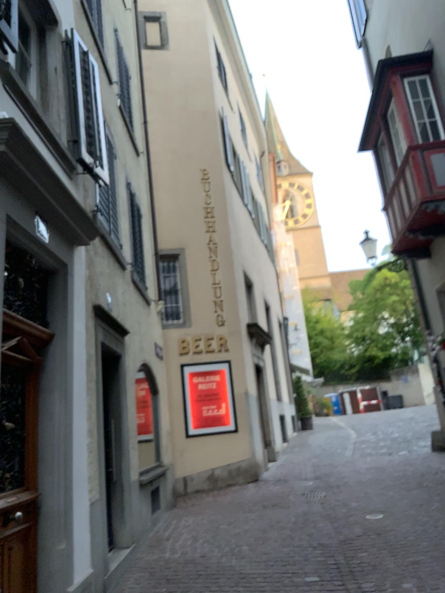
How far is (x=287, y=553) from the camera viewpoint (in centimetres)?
475

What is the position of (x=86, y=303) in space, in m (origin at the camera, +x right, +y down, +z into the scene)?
(-1.10, 0.07, 3.98)

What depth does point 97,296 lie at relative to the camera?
4.61m

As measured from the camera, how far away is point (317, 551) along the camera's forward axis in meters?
4.73

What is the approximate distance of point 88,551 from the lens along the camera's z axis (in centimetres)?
367

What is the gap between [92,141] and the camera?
4434 millimetres

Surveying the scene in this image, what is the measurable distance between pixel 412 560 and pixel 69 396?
3.22 m

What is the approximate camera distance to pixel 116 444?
4828mm

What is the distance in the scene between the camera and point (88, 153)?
4.33m

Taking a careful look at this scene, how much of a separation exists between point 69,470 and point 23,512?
540 millimetres

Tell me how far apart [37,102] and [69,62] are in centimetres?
64

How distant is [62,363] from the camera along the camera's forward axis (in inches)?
140

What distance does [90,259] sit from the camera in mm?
4383

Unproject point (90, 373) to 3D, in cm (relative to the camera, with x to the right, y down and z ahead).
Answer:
(-109, 64, 408)

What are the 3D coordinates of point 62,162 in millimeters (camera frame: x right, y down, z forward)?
(-1225, -1011, 3801)
